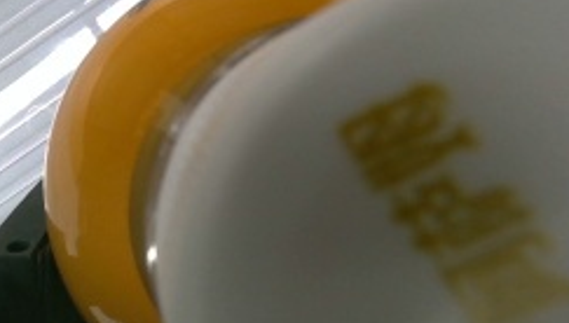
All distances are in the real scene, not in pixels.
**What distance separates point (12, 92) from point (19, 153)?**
2.3 centimeters

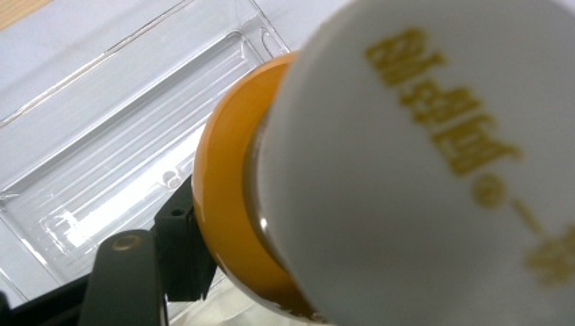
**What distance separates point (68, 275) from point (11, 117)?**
14.1 centimeters

